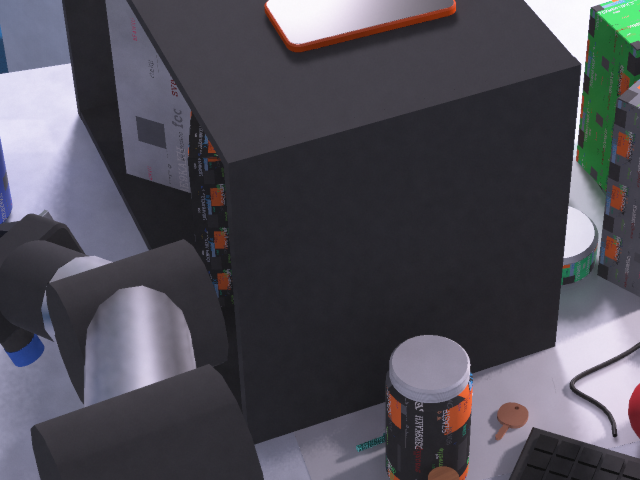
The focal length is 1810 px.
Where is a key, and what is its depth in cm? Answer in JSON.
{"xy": [511, 417], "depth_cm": 154.8}
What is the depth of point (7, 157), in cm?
182.8
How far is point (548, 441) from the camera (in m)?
1.510
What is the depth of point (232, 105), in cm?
137.6
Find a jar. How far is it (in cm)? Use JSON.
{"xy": [428, 408], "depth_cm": 141.3}
